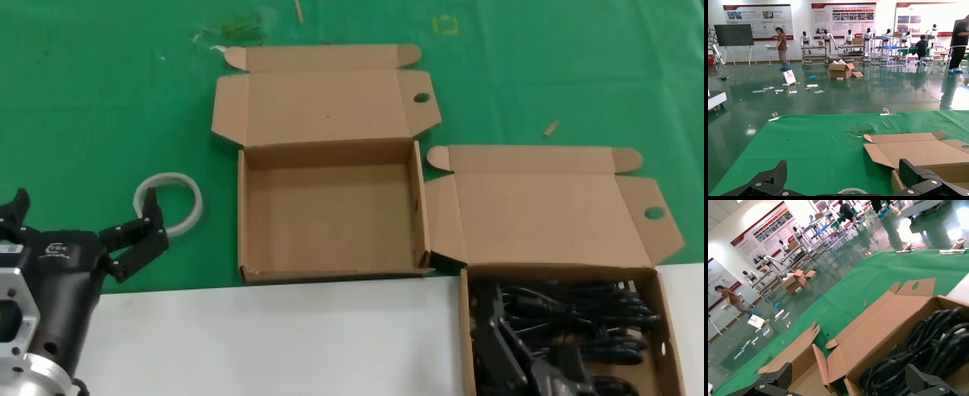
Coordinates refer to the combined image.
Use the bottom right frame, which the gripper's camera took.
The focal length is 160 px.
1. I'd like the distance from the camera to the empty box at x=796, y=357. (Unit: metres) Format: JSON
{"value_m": 0.481}
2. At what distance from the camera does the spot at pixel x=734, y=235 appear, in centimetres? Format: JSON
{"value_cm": 633.8}
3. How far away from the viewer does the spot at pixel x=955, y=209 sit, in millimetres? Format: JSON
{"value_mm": 2456}
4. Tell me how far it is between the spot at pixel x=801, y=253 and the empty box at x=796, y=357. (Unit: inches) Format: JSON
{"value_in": 267.1}
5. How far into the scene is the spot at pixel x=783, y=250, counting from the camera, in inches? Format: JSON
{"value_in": 267.6}
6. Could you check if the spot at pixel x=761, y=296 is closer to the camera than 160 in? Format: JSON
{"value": false}
